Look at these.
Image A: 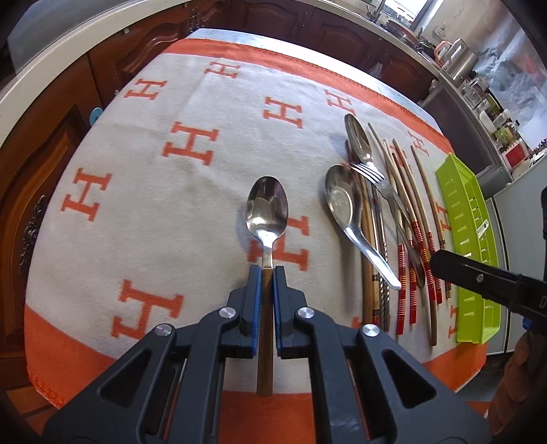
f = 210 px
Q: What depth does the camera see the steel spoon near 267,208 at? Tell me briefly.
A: The camera is 13.9cm from the steel spoon near 267,208.
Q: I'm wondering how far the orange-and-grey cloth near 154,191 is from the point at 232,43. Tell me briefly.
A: The distance is about 31.5cm.
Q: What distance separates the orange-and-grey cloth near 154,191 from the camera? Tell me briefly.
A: Roughly 14.7cm.
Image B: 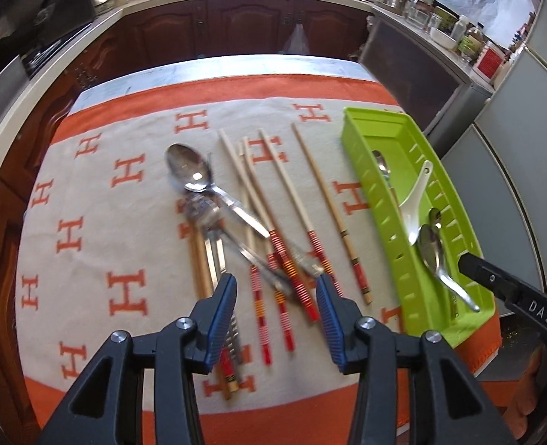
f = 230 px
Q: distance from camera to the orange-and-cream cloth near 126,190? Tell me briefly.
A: It's 22.8cm away.
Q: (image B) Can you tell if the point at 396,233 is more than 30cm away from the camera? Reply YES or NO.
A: NO
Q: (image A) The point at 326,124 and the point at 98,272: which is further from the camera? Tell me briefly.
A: The more distant is the point at 326,124.
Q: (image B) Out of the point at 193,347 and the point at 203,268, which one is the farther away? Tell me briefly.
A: Probably the point at 203,268.
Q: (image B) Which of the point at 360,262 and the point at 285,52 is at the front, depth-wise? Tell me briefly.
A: Looks like the point at 360,262.
